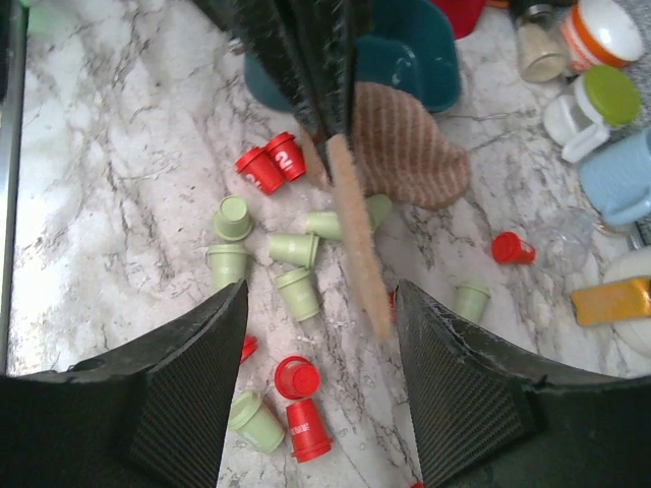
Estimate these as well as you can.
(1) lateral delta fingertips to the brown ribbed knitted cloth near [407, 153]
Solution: 89 millimetres to the right
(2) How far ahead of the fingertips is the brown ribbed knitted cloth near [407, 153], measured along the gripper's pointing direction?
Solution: Approximately 262 millimetres
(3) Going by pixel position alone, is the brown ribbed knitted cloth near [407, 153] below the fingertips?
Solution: No
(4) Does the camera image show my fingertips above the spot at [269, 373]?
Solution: Yes
